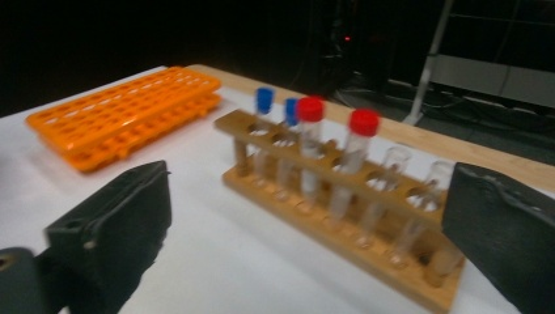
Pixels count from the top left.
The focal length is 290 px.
Prompt: Looking from the camera, should the label 'the blue cap at pixel [265, 93] is on the right of the red cap at pixel [364, 118]' be rejected?
Response: yes

Prompt: If the arm must grab whichever item is horizontally nearer the right edge of the image, which does it take, the red cap at pixel [364, 118] or the blue cap at pixel [265, 93]?
Response: the red cap

Prompt: Does the left side of the frame lie nearer to the wooden rack at pixel [428, 287] than the right side does?
Response: no

